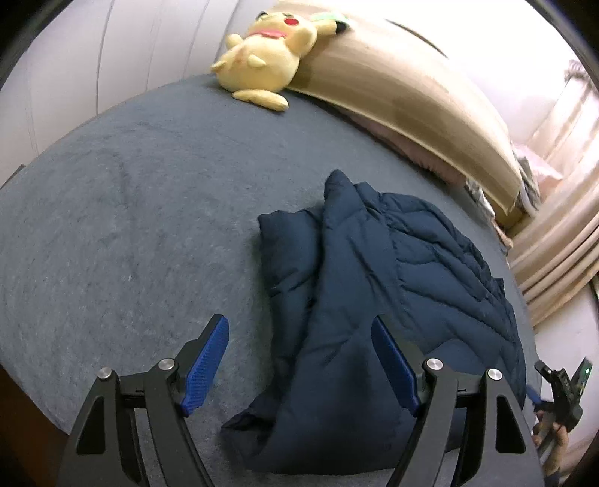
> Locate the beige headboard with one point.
<392, 89>
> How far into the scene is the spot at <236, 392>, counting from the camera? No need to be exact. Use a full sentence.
The camera's distance to the spot at <236, 392> comes out to 15 centimetres.
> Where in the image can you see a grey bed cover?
<130, 225>
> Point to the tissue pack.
This image doesn't seem to have a tissue pack in it.
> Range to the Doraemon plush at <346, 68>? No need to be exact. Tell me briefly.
There isn't a Doraemon plush in this view.
